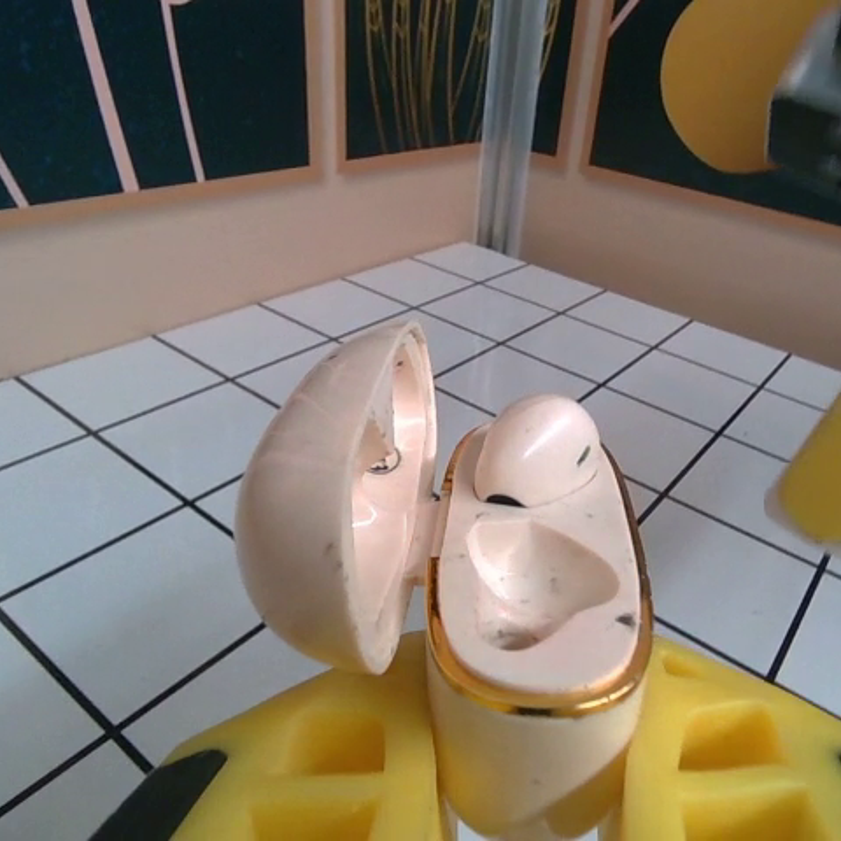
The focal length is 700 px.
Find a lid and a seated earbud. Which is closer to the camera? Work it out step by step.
Lid: at (333, 517), depth ≈ 5.8 cm
Seated earbud: at (540, 454), depth ≈ 8.2 cm
Depths: 5.8 < 8.2
Closer: lid
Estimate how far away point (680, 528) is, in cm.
41.3
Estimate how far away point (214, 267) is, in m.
0.570
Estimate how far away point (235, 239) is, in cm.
57.7
